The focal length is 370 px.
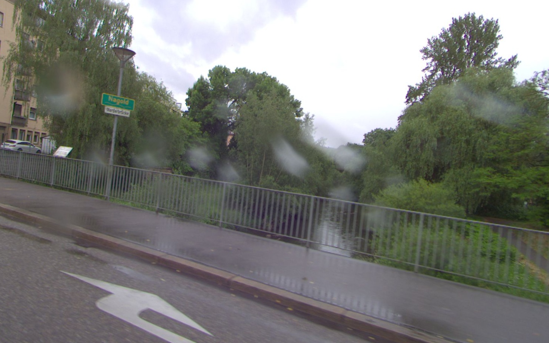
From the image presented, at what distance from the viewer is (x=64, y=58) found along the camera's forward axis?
26.6 m

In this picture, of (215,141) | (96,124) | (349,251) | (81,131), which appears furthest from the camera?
(215,141)

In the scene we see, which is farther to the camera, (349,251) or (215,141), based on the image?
(215,141)

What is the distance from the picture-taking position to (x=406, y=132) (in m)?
49.4

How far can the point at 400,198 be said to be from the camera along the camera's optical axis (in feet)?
93.3

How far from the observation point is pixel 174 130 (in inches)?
1645

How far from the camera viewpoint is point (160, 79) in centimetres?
4029

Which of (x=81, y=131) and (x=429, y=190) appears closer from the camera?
(x=429, y=190)

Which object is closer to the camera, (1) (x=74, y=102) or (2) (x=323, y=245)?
(2) (x=323, y=245)

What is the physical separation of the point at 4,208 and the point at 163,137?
114 ft

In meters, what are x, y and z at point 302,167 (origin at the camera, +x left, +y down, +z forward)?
(-2.91, -0.37, 40.59)

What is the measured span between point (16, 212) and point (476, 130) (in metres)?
48.6

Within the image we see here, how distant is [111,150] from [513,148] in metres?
42.4

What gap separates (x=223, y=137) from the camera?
7266cm

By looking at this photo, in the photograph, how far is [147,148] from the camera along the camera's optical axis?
1721 inches

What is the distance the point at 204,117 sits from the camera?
7072 cm

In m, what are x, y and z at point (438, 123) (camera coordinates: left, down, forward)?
(-20.23, -5.74, 47.95)

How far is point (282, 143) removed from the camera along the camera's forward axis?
4301cm

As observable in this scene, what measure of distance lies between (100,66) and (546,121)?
4307 centimetres

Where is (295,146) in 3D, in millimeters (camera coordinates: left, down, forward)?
(-2297, -2667, 42152)

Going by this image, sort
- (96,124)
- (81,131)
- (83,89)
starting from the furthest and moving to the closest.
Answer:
1. (81,131)
2. (96,124)
3. (83,89)

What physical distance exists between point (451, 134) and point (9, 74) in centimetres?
4789

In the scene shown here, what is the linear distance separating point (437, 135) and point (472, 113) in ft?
24.6
